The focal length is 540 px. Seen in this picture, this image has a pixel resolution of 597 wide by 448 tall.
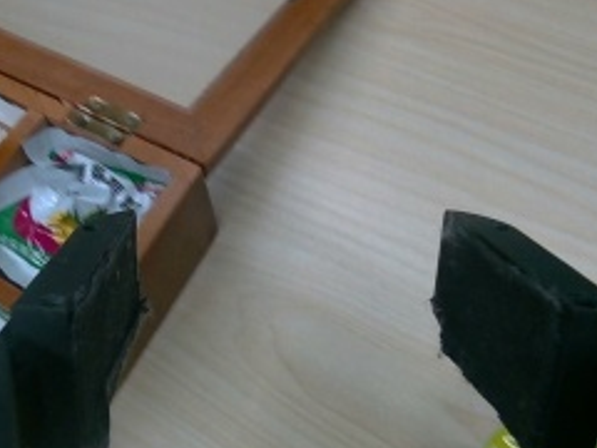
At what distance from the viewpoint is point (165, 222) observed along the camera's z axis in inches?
6.60

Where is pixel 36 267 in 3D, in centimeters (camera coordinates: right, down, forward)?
(-8.3, 1.4, 16.4)

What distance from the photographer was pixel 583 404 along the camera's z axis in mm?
73

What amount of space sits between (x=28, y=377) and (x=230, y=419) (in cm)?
13.9

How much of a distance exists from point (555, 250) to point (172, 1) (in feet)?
0.72

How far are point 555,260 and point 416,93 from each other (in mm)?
189

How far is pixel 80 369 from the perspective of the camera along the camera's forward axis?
66mm

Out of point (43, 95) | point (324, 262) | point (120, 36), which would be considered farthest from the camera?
point (120, 36)

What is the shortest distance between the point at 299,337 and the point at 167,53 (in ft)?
0.51

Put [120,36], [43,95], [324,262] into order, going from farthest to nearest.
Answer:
[120,36] > [324,262] > [43,95]

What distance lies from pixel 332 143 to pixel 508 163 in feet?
0.25

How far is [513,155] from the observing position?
0.795 ft

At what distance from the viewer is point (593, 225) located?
9.00 inches

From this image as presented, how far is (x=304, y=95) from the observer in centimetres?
25.5

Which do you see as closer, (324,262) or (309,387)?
(309,387)

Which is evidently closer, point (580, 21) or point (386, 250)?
point (386, 250)

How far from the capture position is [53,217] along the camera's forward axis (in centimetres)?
17.2

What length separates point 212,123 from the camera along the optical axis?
191mm

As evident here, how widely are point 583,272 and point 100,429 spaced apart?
7.91 inches

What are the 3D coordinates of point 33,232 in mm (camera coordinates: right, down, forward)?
(-88, 3, 170)

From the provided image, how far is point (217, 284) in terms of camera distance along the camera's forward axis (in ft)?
0.70

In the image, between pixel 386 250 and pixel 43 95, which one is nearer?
pixel 43 95

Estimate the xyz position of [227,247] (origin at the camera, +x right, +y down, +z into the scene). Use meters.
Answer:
(-0.030, 0.010, 0.222)
